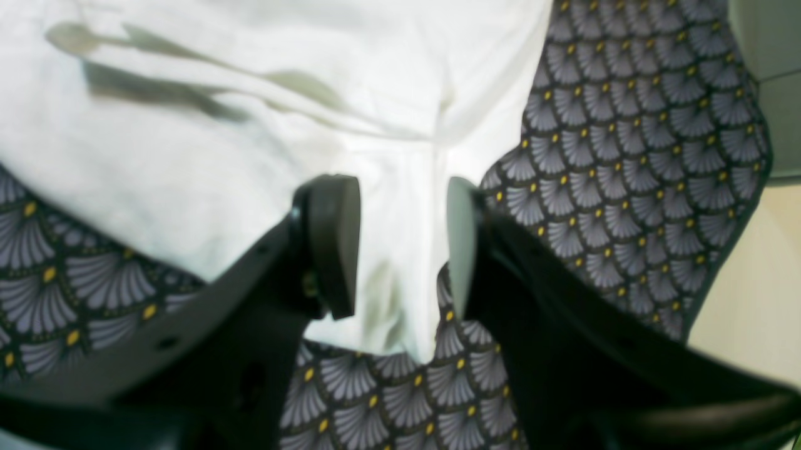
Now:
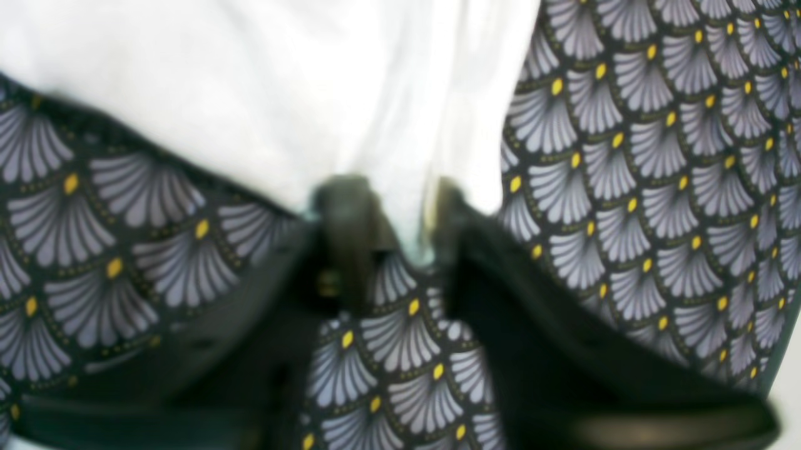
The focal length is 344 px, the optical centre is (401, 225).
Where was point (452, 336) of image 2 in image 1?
[398, 424]
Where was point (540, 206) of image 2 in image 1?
[465, 331]
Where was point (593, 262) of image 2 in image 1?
[500, 370]
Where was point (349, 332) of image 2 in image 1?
[325, 420]
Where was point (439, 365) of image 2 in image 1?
[387, 446]
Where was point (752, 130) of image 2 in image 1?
[608, 281]
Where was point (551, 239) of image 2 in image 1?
[471, 353]
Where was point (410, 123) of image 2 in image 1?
[384, 281]
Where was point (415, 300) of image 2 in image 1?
[375, 396]
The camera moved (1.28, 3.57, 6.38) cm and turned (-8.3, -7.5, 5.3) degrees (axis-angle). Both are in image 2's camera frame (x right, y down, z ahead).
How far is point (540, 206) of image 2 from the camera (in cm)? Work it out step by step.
Match in image 1: (465, 331)
Lens distortion: small
Corrected for the turn = (465, 331) rotated by (8.3, 7.5, -5.3) degrees = (518, 273)
Parallax in y = 273 − 206 = 67 px
Pixels from centre = 273 − 225 = 48 px
Depth = (focal length × move down − pixels from centre × move ahead) / parallax = (344 × 3.57 − 48 × 6.38) / 67 = (1228.08 − 306.24) / 67 = 921.84 / 67 = 13.8 cm
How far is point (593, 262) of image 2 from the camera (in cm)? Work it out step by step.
Match in image 1: (500, 370)
Lens distortion: small
Corrected for the turn = (500, 370) rotated by (8.3, 7.5, -5.3) degrees = (556, 308)
Parallax in y = 308 − 262 = 46 px
Pixels from centre = 308 − 225 = 83 px
Depth = (focal length × move down − pixels from centre × move ahead) / parallax = (344 × 3.57 − 83 × 6.38) / 46 = (1228.08 − 529.54) / 46 = 698.54 / 46 = 15.2 cm
